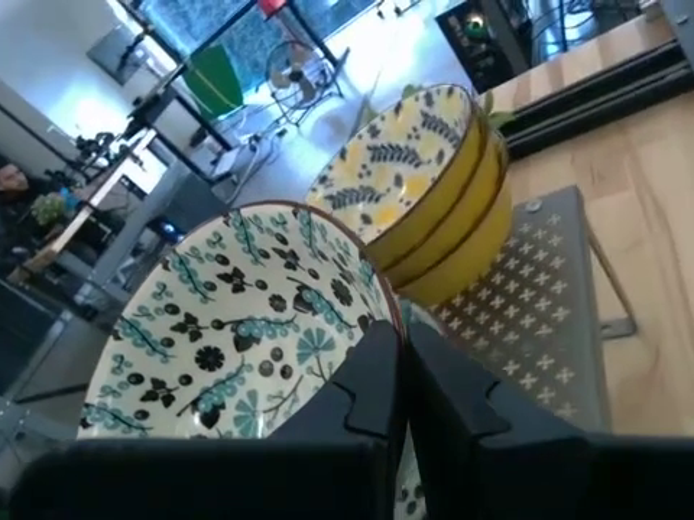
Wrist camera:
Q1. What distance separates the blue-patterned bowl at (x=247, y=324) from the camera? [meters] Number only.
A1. 0.161

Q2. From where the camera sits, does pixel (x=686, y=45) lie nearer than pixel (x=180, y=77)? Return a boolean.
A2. True

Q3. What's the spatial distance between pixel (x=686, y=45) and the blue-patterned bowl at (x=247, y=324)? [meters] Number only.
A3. 0.502

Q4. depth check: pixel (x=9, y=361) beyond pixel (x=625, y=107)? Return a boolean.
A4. True

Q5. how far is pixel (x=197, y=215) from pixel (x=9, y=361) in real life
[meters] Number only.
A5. 1.906

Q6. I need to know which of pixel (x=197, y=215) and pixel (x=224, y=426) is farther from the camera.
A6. pixel (x=197, y=215)

